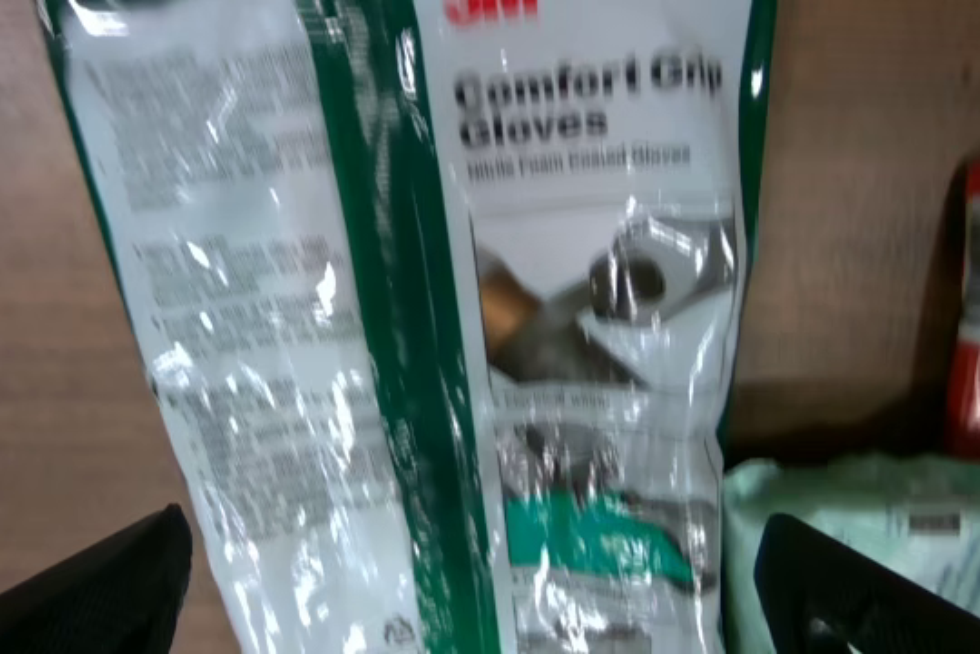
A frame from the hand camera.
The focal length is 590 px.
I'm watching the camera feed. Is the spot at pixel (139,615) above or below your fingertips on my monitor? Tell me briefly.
In the frame, the spot at pixel (139,615) is below the fingertips.

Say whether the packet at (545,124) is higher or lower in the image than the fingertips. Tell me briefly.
In the image, the packet at (545,124) appears higher than the fingertips.

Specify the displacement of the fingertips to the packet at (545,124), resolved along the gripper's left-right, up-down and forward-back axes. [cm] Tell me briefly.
It needs 1.3cm right, 6.0cm up and 4.2cm forward.

